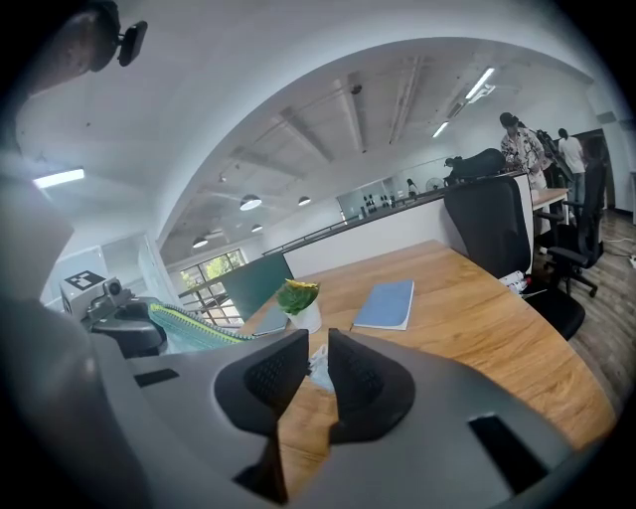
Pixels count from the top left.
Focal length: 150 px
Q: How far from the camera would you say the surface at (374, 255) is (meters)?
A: 0.869 m.
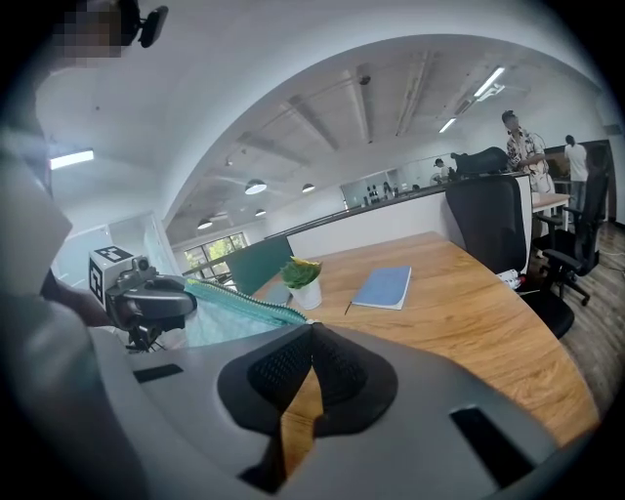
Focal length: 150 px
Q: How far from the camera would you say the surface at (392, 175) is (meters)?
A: 4.767 m.
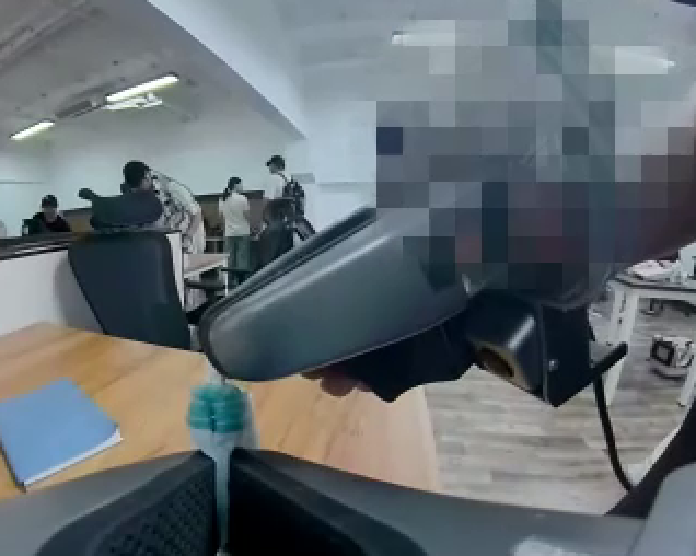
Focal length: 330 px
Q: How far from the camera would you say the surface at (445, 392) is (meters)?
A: 2.105 m.
